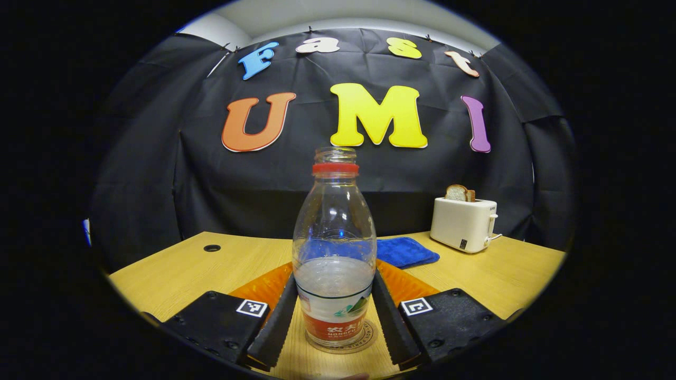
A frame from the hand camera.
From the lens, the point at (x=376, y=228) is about 52.1 centimeters away.
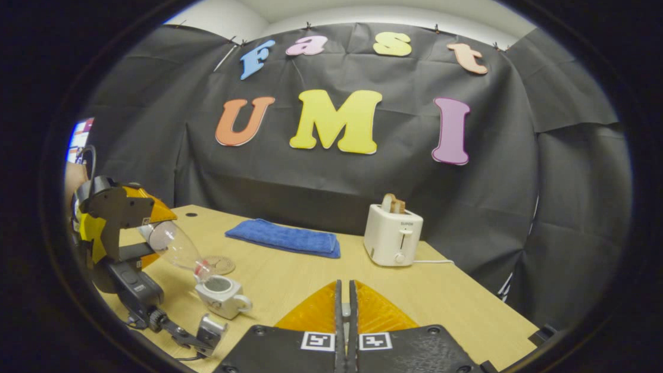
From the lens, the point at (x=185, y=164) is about 85.4 centimeters away.
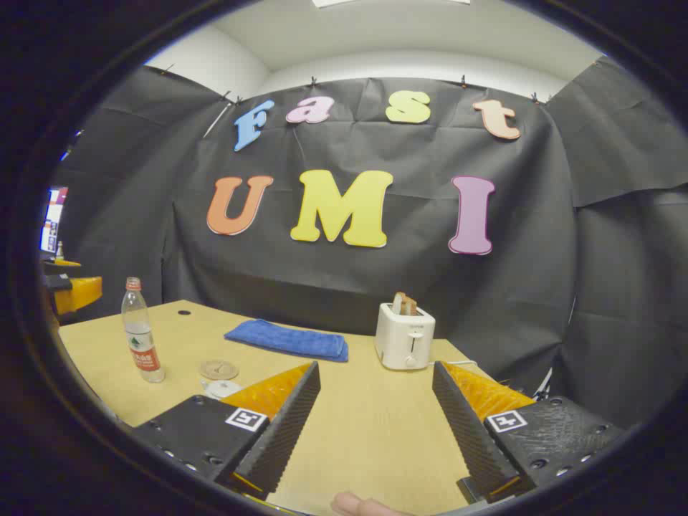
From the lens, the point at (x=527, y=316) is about 57.9 centimeters away.
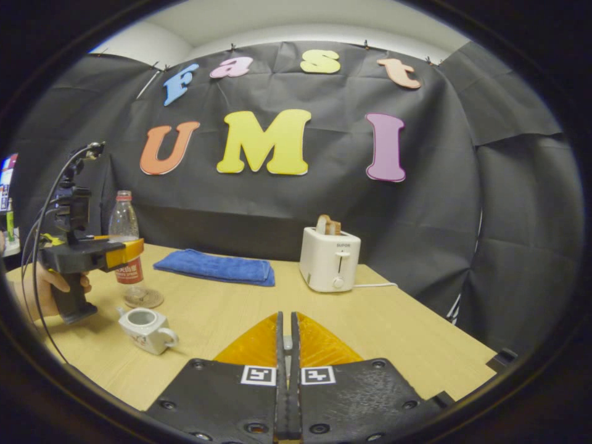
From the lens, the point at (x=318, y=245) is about 48.8 centimeters away.
